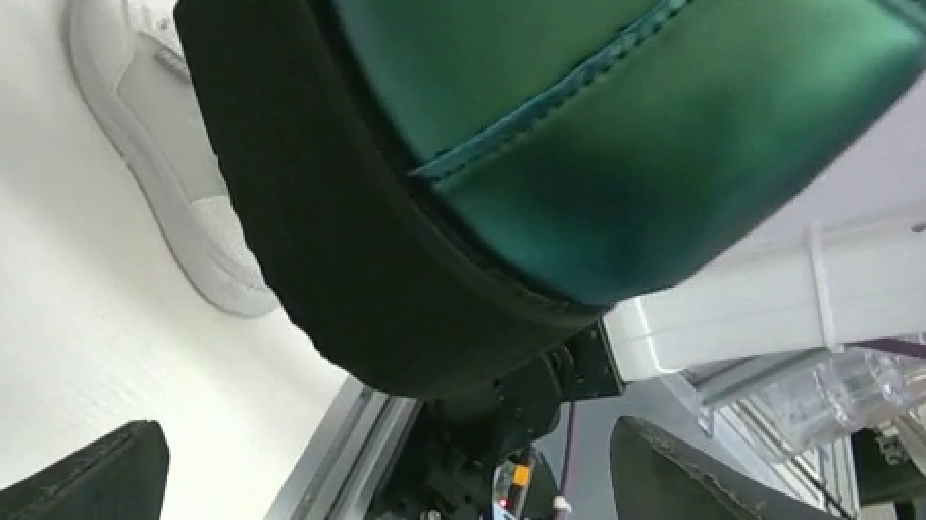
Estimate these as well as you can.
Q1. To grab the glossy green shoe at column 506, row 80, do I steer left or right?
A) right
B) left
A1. A) right

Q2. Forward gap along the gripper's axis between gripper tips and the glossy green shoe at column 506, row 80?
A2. 1.4 centimetres

